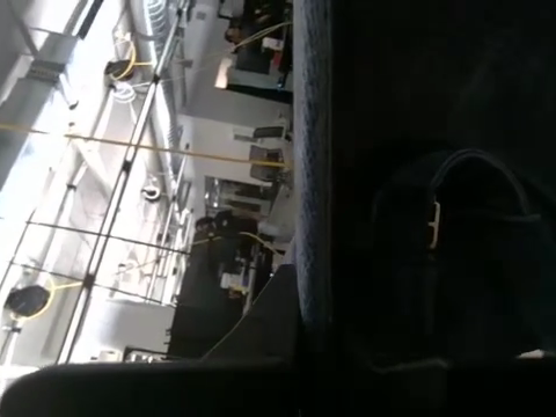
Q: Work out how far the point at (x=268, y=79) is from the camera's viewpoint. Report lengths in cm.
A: 489.0cm
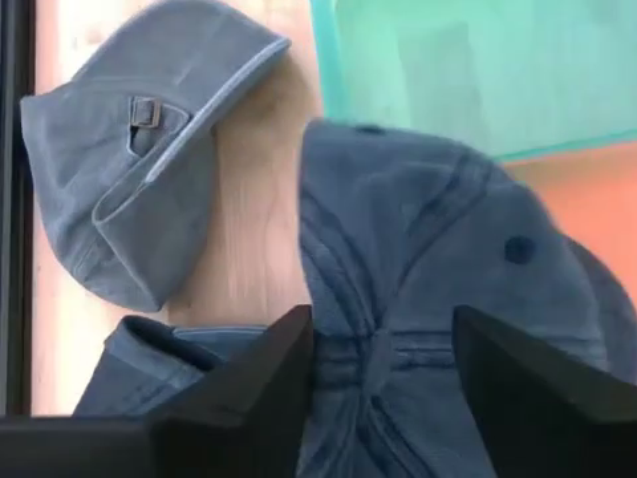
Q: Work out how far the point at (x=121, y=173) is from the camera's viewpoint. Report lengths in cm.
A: 30.0cm
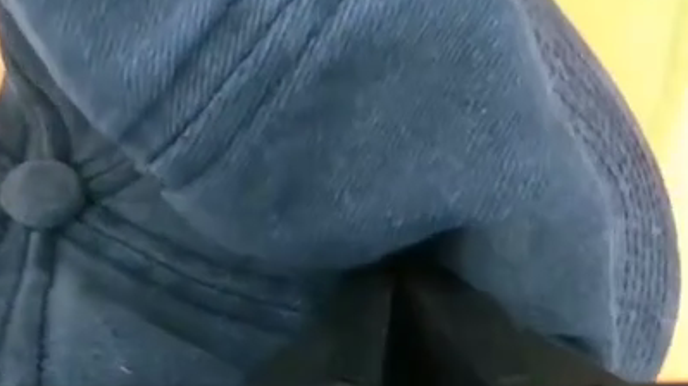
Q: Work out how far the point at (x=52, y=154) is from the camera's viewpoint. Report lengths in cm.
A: 11.0cm
